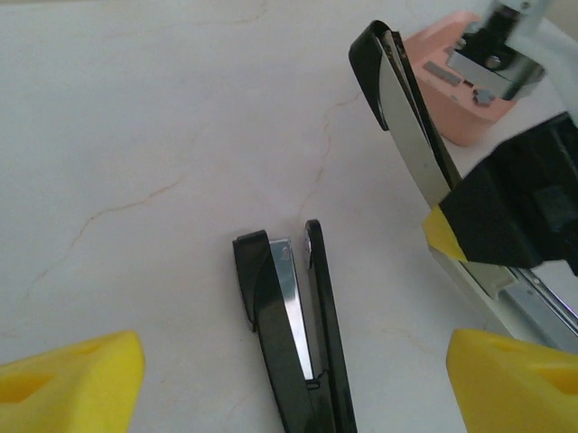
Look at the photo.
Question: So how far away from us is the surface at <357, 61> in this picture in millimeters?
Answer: 226

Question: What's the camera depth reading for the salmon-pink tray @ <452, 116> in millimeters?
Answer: 348

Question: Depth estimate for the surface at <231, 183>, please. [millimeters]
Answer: 296

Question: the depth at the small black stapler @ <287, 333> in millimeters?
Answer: 213

